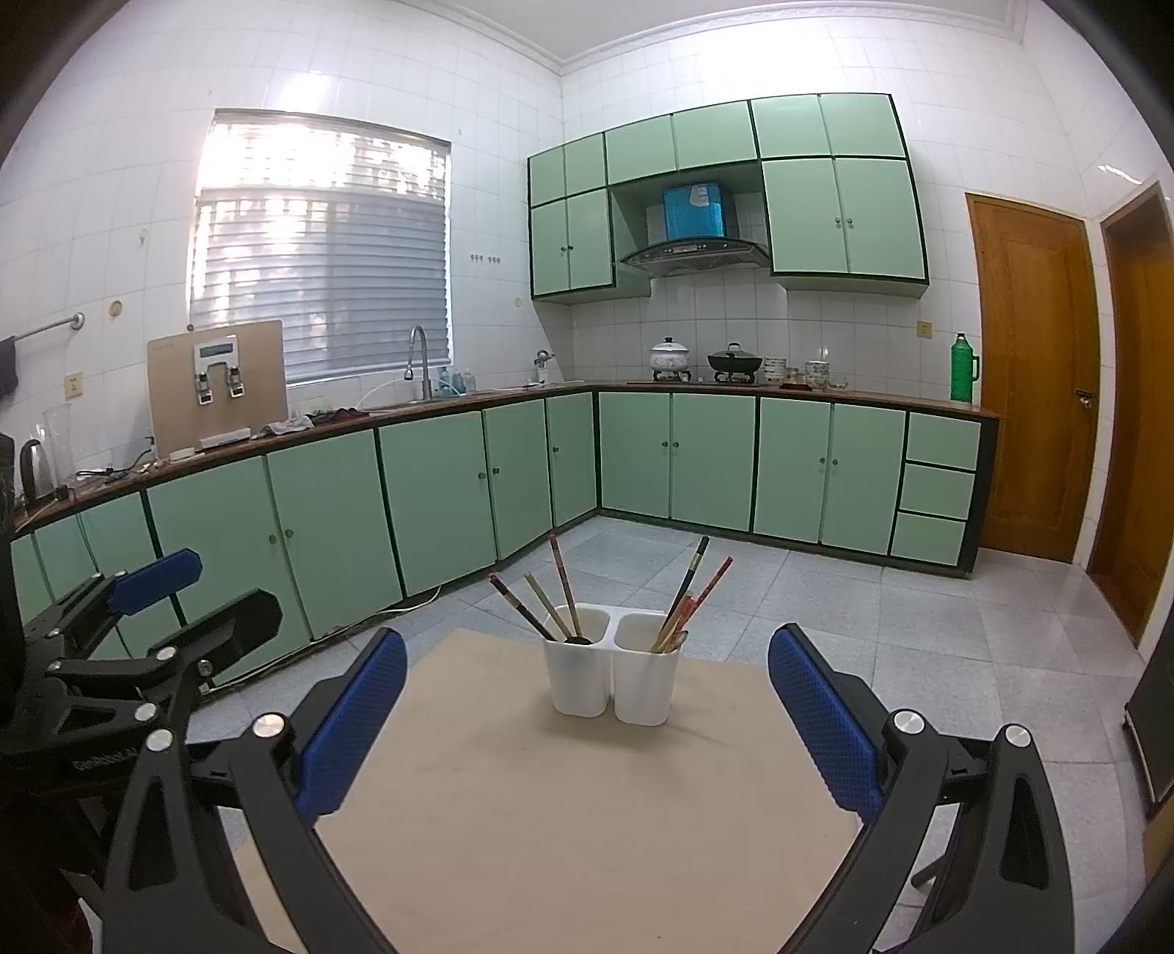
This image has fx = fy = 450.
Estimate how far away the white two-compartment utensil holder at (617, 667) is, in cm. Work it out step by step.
True size ≈ 14.2 cm
Opposite edges: (544, 653), (675, 672)
Apparent size = √((675 − 544)² + (672 − 653)²) = 132 px
Depth = focal length × true size / apparent size = 450 × 14.2 / 132 = 48.4 cm
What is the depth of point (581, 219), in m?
2.34
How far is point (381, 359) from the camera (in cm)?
196.8
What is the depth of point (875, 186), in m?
1.37
